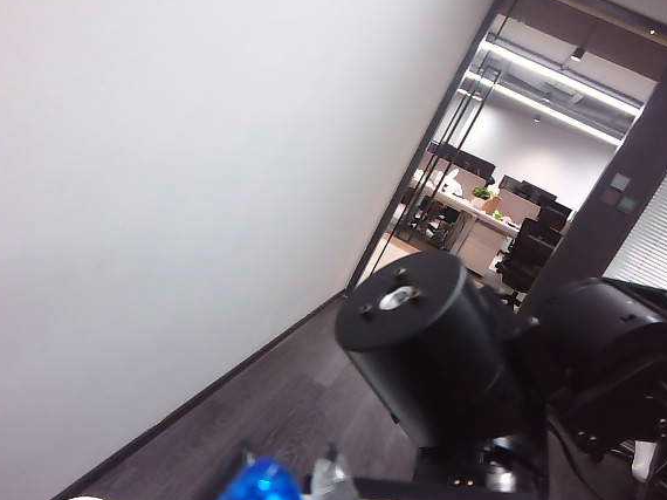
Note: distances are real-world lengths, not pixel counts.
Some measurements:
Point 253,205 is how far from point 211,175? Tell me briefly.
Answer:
About 274 mm apart.
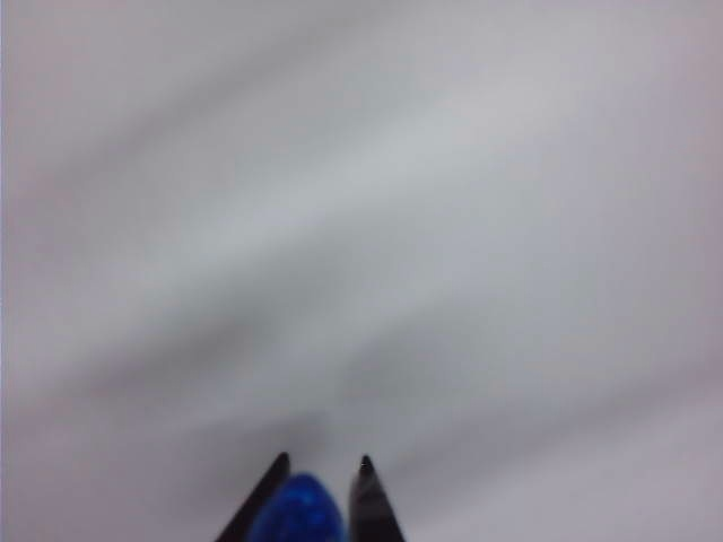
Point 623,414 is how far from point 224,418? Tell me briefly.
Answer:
About 98 mm apart.
